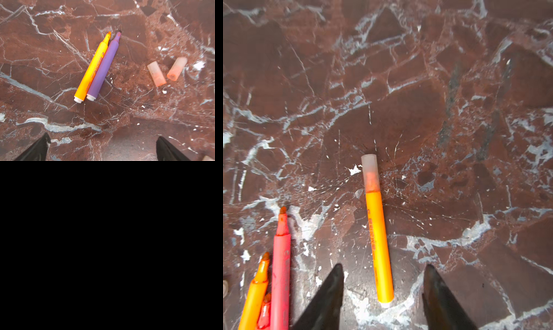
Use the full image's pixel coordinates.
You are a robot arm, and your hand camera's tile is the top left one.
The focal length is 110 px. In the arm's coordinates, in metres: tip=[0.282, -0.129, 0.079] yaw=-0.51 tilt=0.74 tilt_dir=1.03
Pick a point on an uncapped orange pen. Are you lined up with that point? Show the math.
Uncapped orange pen: pixel (91, 69)
Going straight down, the gripper lands at: (99, 131)
Offset right in the image ≈ -0.012 m
Offset up in the image ≈ 0.086 m
Image right, in the arm's axes = (cos(yaw), sin(yaw)) = (cos(-0.51), sin(-0.51)) = (0.873, -0.488)
Image up, in the arm's axes = (-sin(yaw), cos(yaw)) = (0.488, 0.873)
Move = offset right * image right + offset up * image up = -0.012 * (0.873, -0.488) + 0.086 * (0.488, 0.873) = (0.031, 0.081) m
Goal = tip + move = (0.282, -0.129) + (0.031, 0.081) = (0.313, -0.048) m
Length of the move = sqrt(0.031^2 + 0.081^2) = 0.087 m
Lined up (within 0.02 m)? 0.087 >= 0.02, so no
